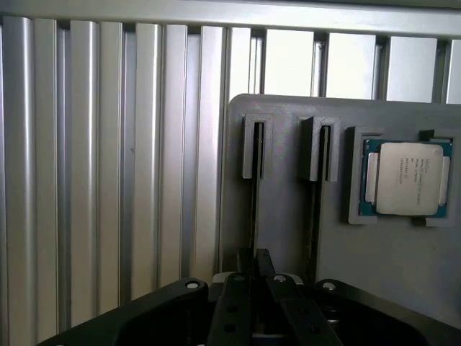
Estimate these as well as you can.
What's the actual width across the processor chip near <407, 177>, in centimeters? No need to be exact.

4

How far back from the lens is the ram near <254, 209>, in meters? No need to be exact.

0.17

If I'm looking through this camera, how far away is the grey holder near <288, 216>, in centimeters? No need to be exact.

18

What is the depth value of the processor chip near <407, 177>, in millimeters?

162

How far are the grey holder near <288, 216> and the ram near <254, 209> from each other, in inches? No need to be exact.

1

